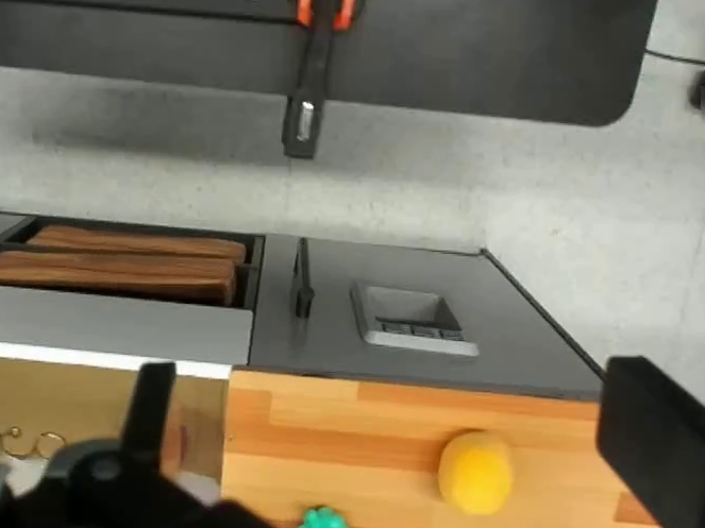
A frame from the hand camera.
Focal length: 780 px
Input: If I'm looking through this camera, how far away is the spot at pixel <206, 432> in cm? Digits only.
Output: 68.4
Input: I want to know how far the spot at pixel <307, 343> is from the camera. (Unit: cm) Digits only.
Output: 71.9
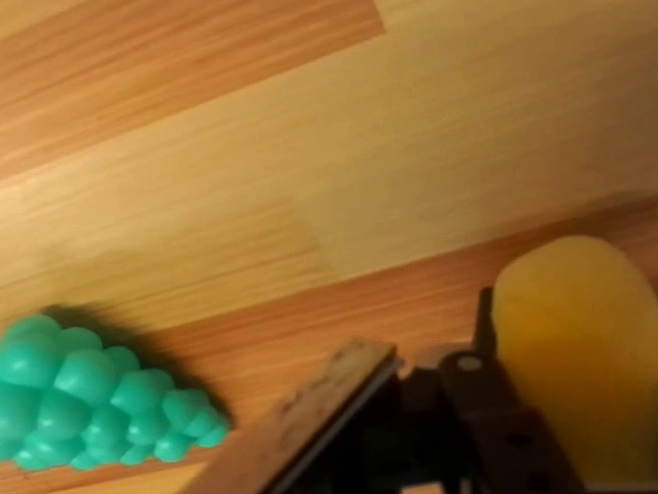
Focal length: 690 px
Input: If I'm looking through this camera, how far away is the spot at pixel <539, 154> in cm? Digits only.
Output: 16.2
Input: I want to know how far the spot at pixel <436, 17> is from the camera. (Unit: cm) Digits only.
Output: 14.9
